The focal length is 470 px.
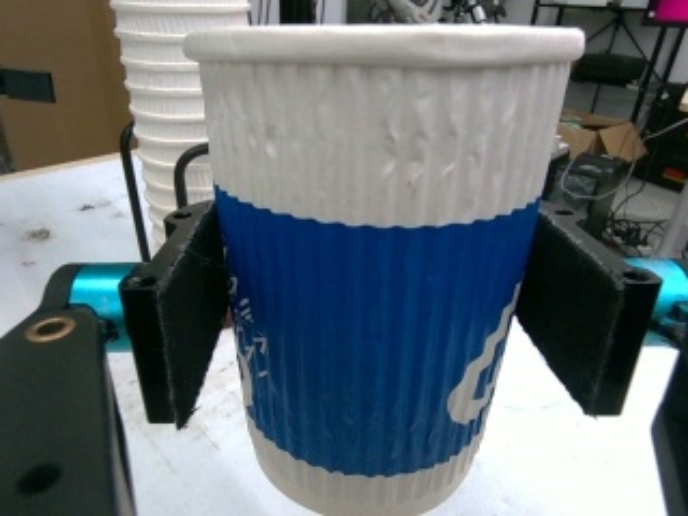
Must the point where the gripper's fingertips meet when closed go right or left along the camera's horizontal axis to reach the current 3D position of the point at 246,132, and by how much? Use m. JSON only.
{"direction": "left", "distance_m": 0.019}

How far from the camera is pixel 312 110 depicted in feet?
0.187

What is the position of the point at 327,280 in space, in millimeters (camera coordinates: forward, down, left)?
(66, 3, 2)

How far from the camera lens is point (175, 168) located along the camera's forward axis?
0.263 m

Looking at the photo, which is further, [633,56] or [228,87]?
[633,56]

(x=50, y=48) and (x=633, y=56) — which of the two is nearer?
(x=50, y=48)

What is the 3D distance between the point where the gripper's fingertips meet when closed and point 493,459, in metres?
0.176

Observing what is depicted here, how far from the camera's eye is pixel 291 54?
0.180 ft

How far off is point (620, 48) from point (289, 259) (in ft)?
11.142

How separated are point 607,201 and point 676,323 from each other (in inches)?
73.20

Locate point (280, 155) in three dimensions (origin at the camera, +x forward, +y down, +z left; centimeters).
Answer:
(6.1, -1.3, 0.8)

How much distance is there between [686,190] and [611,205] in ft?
0.820

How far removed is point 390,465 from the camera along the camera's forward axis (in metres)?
0.083

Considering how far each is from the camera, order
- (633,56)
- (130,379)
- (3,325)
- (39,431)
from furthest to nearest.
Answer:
(633,56)
(3,325)
(130,379)
(39,431)

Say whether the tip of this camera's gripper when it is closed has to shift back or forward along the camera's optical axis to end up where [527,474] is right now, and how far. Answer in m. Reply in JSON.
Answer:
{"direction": "forward", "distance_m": 0.123}

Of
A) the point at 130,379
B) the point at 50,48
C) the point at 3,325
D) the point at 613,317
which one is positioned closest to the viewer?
the point at 613,317

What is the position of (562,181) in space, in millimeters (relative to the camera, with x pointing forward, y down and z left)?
(1649, -267, -761)

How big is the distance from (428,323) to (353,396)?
1.8 centimetres

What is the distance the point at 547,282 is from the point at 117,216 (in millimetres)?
472

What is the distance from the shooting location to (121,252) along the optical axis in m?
0.407

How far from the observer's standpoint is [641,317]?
0.070 metres

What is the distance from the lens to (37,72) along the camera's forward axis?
34.9cm

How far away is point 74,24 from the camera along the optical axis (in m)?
1.628

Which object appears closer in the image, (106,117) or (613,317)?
(613,317)

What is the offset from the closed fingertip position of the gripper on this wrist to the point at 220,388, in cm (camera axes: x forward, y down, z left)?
(16.2, 7.1, 7.9)

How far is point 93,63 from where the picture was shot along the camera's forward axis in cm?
171.6
